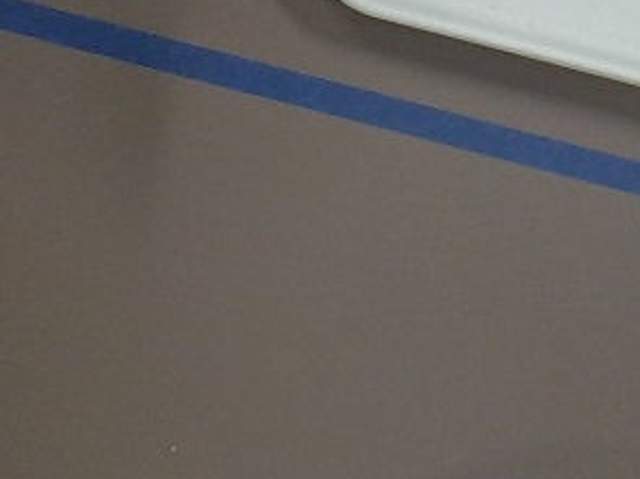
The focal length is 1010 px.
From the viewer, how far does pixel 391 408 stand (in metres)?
0.314

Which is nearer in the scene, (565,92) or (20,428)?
(20,428)

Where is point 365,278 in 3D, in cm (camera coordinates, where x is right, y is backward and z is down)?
(1.4, -31.2, 1.2)

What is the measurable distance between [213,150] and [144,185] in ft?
0.077

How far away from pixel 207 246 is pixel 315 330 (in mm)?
42

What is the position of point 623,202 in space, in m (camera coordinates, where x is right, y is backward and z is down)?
(0.093, -0.325, -0.011)

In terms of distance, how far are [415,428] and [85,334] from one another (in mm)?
105

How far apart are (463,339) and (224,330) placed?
7.4 cm

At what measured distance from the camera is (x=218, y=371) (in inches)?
12.01

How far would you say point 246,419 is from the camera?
307 millimetres

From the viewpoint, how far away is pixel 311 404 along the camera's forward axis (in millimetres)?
310

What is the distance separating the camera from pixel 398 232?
31.4 centimetres

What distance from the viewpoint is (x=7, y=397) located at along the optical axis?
295 millimetres

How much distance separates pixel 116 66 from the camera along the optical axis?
299mm

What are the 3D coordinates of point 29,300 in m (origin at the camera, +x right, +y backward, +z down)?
(-0.087, -0.295, 0.018)

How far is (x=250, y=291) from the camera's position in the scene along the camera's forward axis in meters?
0.306

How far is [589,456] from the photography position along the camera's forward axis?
324 millimetres

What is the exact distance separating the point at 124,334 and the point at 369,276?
0.077 meters

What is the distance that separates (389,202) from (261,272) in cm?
4.5
